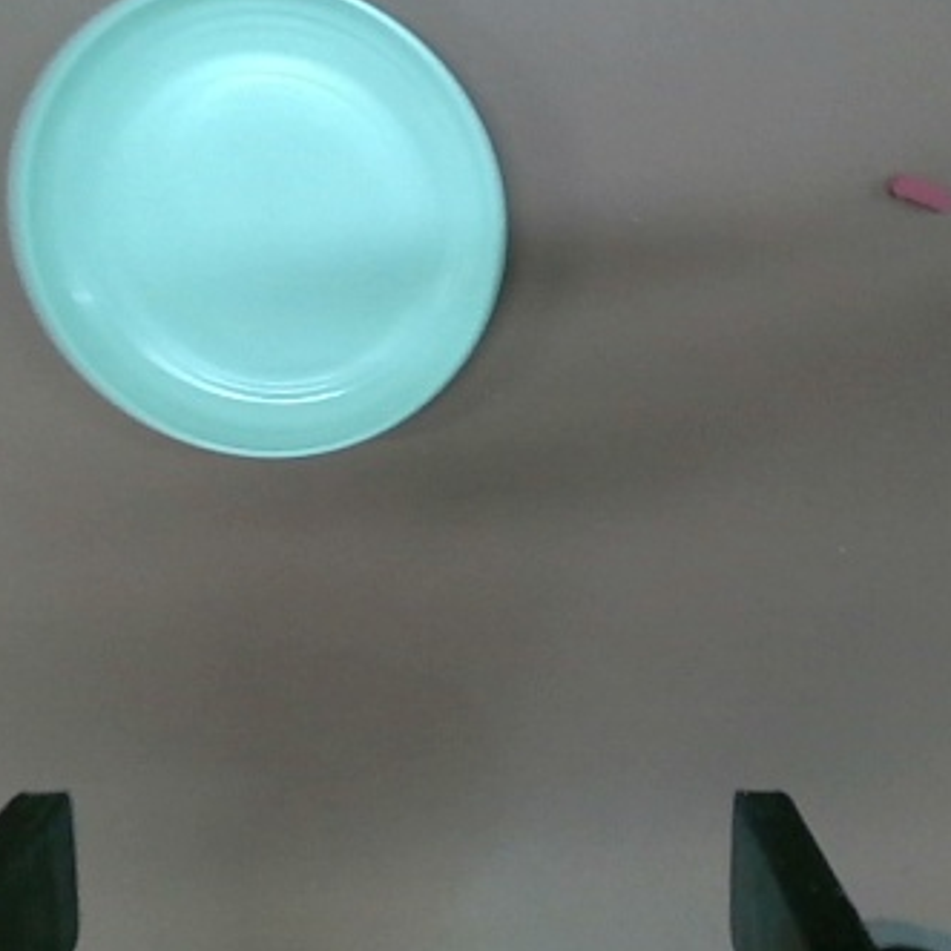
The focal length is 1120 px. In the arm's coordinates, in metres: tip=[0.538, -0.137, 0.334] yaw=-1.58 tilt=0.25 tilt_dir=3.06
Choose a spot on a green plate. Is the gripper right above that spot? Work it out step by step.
Green plate: pixel (260, 208)
Going straight down, the gripper lands at: (463, 291)
Error right in the picture: about -0.085 m
Error up in the picture: about 0.033 m
Picture right, in the arm's axes = (cos(yaw), sin(yaw)) = (cos(-1.58), sin(-1.58)) = (-0.009, -1.000)
Picture up, in the arm's axes = (-sin(yaw), cos(yaw)) = (1.000, -0.009)
Move = error right * picture right + error up * picture up = -0.085 * (-0.009, -1.000) + 0.033 * (1.000, -0.009) = (0.034, 0.085) m
Target = tip + move = (0.538, -0.137) + (0.034, 0.085) = (0.572, -0.052) m
Length of the move = sqrt(0.034^2 + 0.085^2) = 0.092 m
Lined up (within 0.02 m)? 0.092 >= 0.02, so no
